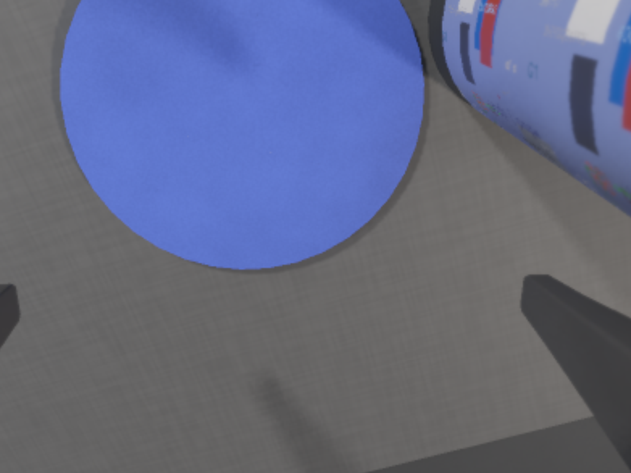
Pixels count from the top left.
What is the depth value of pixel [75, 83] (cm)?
Maybe 15.6 cm.
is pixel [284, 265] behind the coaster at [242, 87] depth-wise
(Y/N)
Y
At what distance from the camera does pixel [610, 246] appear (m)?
Roughly 0.193 m from the viewpoint.
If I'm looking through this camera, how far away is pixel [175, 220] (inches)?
I'd say 6.9 in.
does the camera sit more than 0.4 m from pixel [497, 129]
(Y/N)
N
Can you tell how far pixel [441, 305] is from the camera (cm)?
Maybe 19.9 cm.
